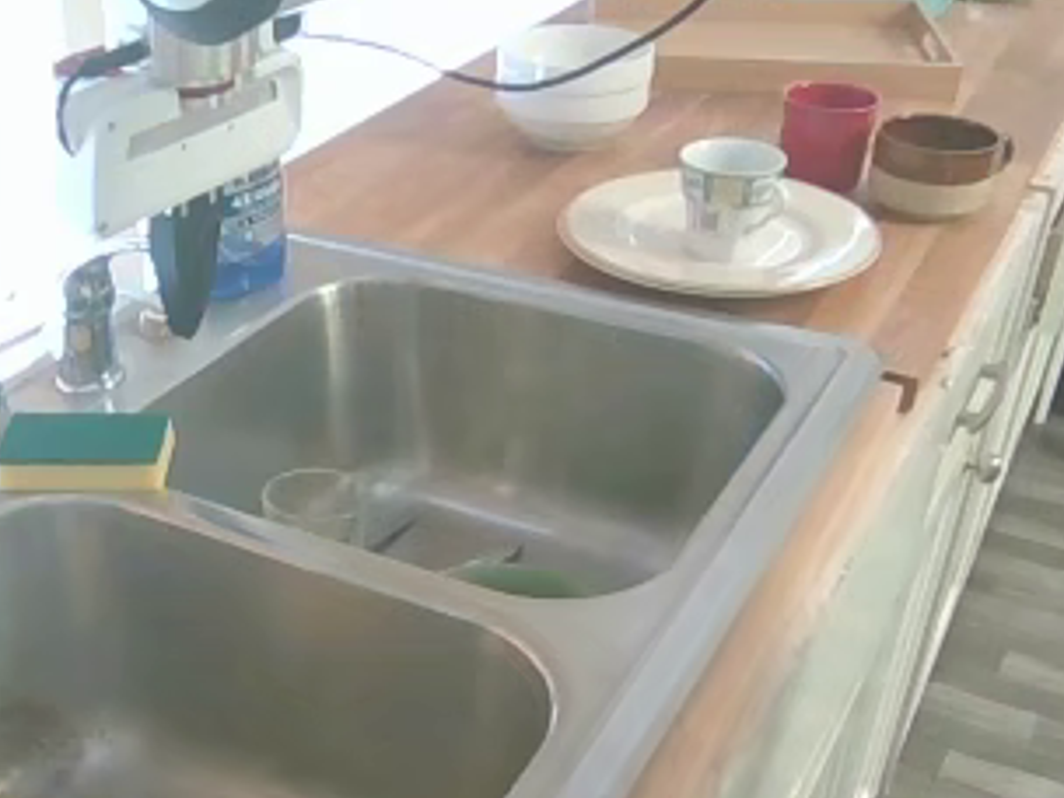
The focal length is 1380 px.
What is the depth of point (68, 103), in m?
0.74
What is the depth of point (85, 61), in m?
0.74
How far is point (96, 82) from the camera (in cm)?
74.9
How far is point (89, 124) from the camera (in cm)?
74.3
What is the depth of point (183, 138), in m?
0.81
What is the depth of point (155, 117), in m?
0.78
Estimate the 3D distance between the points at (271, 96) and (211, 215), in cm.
8.3
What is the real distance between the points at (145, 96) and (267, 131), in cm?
12.3
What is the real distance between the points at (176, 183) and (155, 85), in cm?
6.3
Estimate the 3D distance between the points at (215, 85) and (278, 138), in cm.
9.4
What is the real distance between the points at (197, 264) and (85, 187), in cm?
12.9
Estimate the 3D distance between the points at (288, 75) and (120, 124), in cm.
15.2
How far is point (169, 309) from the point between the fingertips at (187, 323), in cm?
1.7
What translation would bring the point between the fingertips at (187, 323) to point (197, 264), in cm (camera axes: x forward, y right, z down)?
-2.9, 1.0, -3.4
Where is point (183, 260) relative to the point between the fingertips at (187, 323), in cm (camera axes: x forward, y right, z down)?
-4.4, 0.3, -3.3
